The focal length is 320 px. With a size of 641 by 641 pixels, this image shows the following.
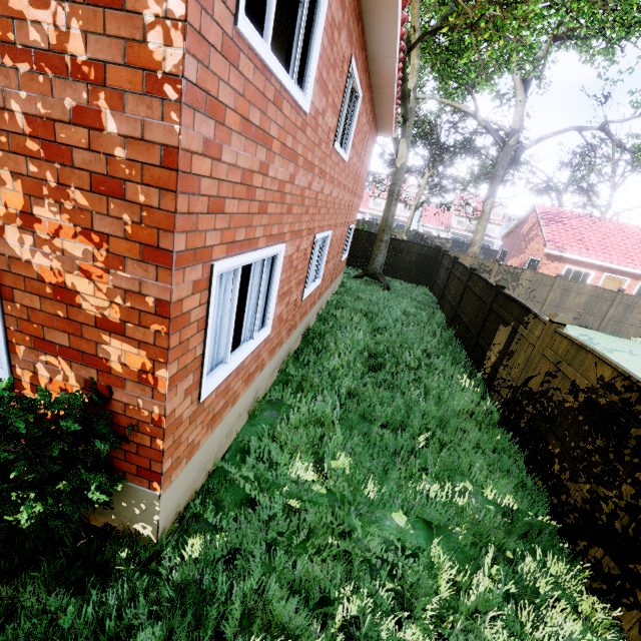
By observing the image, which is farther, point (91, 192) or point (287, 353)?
point (287, 353)

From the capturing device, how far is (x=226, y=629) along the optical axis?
272 centimetres

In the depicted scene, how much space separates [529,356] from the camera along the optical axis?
20.9 feet

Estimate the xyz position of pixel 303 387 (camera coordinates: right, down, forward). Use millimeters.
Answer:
(-319, 1287, 6195)

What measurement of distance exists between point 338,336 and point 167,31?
710 centimetres

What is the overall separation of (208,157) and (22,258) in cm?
163

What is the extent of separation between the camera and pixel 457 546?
394cm

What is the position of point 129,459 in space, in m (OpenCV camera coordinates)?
(-1.71, 1.25, 2.88)

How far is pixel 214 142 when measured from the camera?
7.43ft

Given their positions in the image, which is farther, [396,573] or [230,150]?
[396,573]

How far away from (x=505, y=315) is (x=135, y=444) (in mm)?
8024

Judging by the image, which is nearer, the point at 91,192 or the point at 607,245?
the point at 91,192

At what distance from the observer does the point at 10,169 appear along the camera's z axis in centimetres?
221

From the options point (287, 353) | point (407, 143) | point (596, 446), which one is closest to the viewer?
point (596, 446)

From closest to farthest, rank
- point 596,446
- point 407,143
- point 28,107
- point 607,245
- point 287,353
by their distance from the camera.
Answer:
point 28,107
point 596,446
point 287,353
point 407,143
point 607,245

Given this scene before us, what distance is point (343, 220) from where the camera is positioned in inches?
392

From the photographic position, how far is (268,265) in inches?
183

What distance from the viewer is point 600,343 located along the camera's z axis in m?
15.7

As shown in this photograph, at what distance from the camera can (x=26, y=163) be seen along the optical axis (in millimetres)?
2174

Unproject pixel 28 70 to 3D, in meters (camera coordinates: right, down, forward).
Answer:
(-1.80, -1.54, 1.98)

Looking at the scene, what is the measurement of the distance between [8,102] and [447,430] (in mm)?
6552

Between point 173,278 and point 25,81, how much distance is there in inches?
58.0

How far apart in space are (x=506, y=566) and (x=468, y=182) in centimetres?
3149
